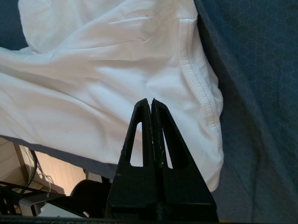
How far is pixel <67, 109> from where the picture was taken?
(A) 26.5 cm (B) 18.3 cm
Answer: (A) 26.5 cm
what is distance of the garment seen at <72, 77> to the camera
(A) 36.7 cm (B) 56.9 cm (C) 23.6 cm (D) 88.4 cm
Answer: (C) 23.6 cm
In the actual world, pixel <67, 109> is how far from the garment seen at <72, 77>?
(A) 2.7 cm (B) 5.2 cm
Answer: (B) 5.2 cm
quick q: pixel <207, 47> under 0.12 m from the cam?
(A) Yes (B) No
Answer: (B) No
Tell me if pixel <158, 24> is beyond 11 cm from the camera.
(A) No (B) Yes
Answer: (B) Yes
